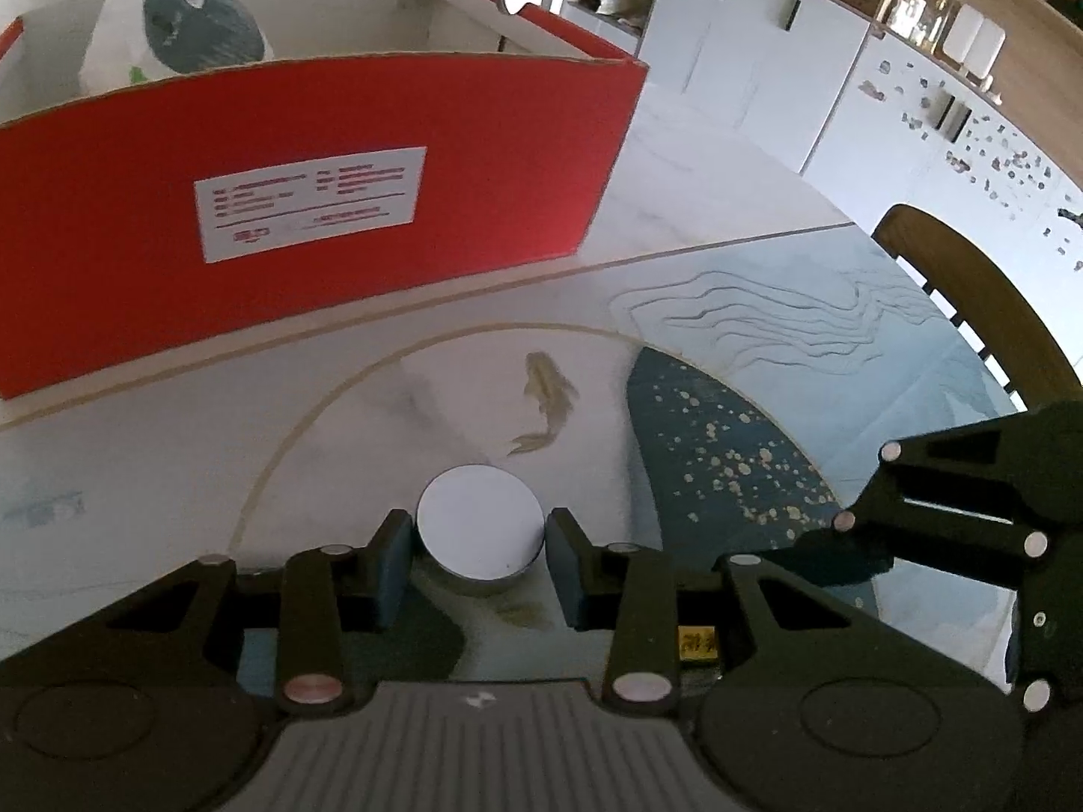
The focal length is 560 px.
The width across the small white round tin seen at 481,526 works out to 39 millimetres.
From the viewpoint of this photo, the red box seen at 260,205 is 170 millimetres away.
The segment joining the table seen at 73,415 and the white-and-dark-teal bag seen at 176,25 has a length of 161 millimetres.
Measured from the camera, the table seen at 73,415 is 172 millimetres away.
Comparing the small white round tin seen at 481,526 and the painted fish seen at 551,396, the more distant object is the painted fish.
